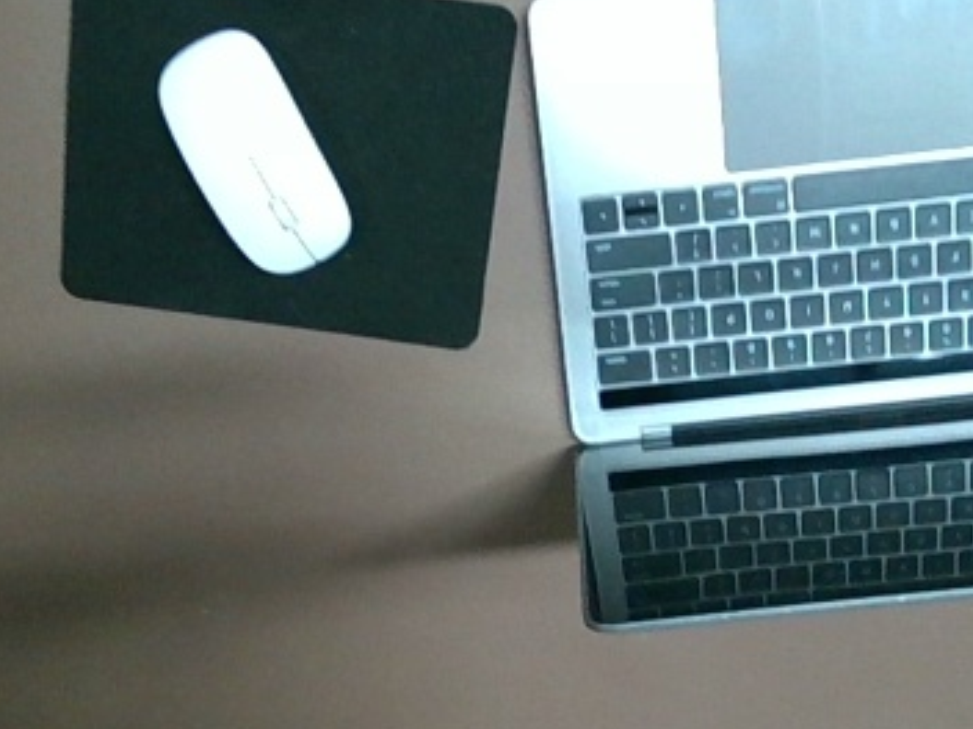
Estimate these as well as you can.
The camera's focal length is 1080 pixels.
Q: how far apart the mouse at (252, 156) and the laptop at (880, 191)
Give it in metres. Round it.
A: 0.29 m.
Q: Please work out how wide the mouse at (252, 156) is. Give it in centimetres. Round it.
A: 6 cm.
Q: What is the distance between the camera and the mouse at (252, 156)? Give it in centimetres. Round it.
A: 48 cm.
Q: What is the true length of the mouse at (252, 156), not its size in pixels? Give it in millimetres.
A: 113 mm.
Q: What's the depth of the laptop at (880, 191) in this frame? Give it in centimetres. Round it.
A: 50 cm.
